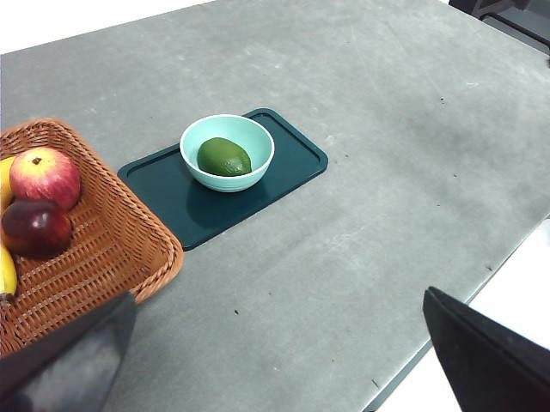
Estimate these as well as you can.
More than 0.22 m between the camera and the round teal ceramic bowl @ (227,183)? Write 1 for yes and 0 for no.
1
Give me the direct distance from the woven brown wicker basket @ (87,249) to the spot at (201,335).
About 0.164 m
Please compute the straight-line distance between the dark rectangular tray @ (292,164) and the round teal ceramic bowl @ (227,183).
About 0.124 m
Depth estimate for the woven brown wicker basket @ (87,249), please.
About 0.439 m
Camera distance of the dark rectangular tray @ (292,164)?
About 0.568 m
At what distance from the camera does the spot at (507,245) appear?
About 0.517 m
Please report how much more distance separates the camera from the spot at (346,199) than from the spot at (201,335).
About 0.136 m
